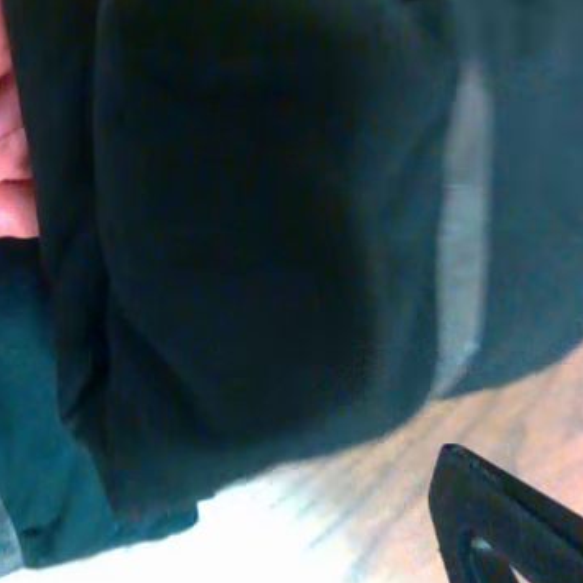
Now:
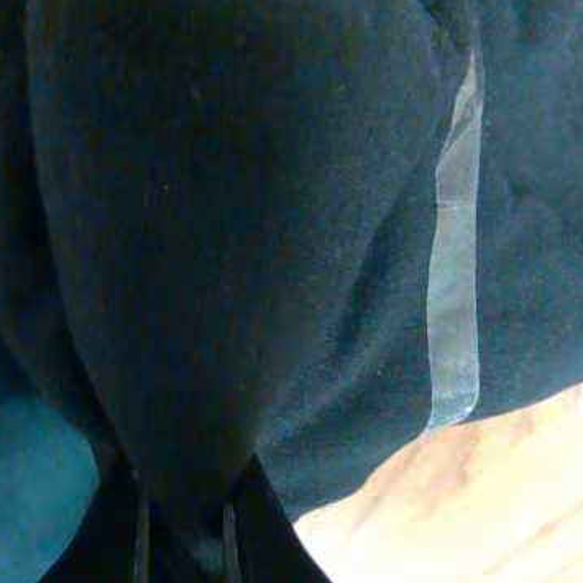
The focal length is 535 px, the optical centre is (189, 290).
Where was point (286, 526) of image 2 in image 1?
on the gripper
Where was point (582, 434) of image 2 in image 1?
out of view
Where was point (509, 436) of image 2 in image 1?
[558, 431]
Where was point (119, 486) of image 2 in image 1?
on the gripper
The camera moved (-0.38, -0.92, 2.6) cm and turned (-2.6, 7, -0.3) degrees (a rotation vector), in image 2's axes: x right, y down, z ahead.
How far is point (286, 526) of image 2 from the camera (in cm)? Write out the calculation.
Same point in image 1: it moves with the camera, so can't triangulate
Depth ≈ 6.4 cm
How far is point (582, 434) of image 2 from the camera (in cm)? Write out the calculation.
Same point in image 1: out of view, so can't triangulate
Depth ≈ 22.3 cm
